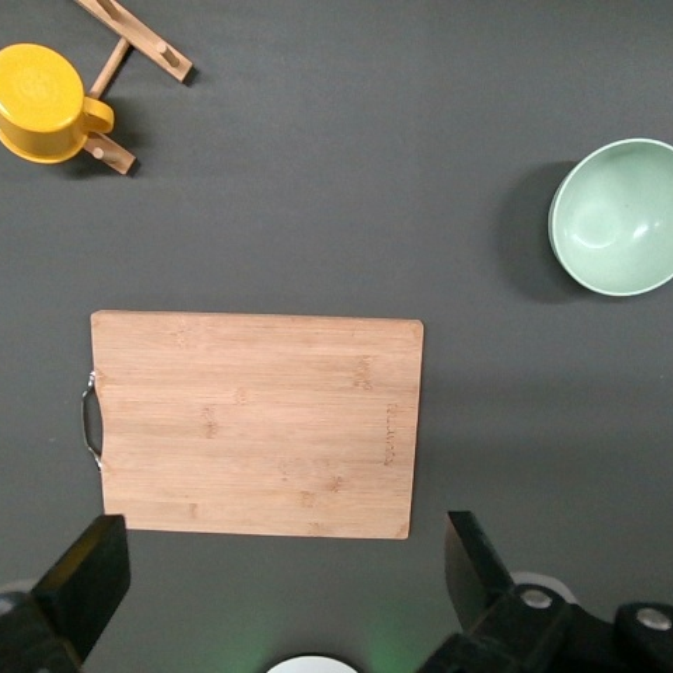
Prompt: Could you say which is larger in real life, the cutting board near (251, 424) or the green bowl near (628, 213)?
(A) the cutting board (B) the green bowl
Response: A

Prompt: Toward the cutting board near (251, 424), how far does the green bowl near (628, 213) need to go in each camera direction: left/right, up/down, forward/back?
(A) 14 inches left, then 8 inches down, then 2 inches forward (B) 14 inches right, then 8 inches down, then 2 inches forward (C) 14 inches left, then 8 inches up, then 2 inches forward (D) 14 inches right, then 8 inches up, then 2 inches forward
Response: A

